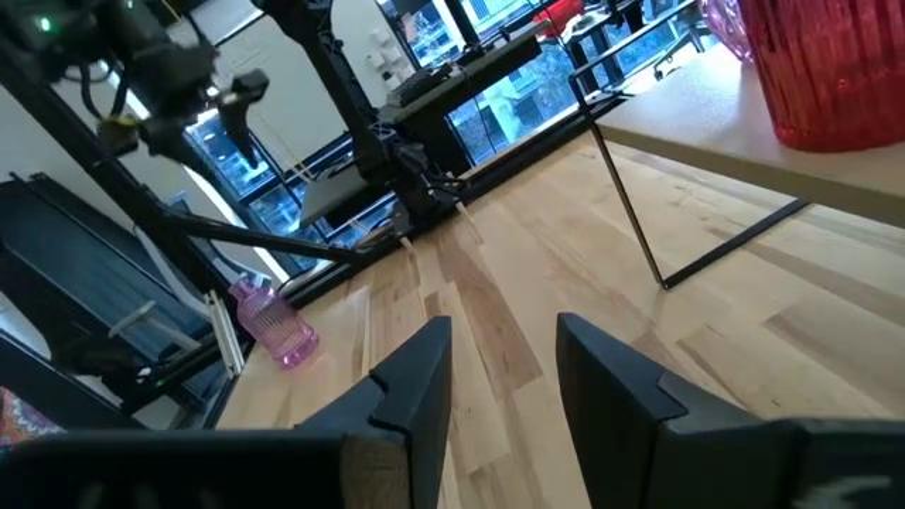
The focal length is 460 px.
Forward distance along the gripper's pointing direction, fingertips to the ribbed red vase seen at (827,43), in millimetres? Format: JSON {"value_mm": 54}
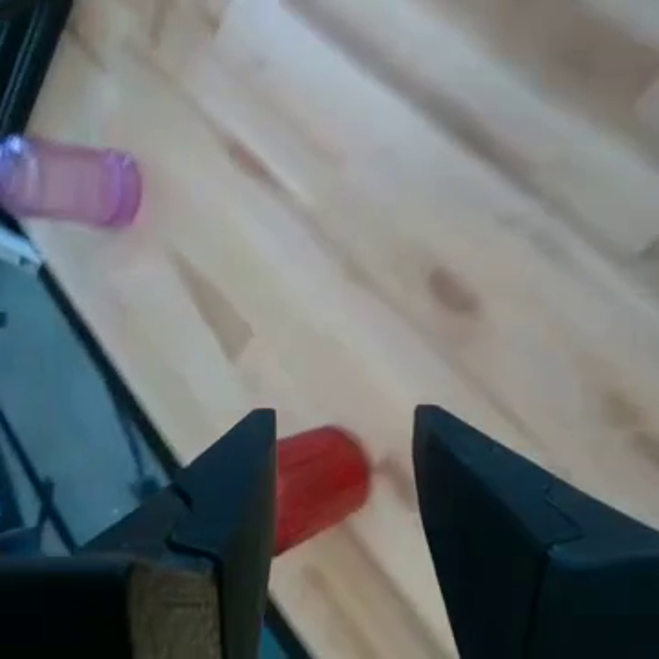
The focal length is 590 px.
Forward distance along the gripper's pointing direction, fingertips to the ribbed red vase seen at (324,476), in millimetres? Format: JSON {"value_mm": 195}
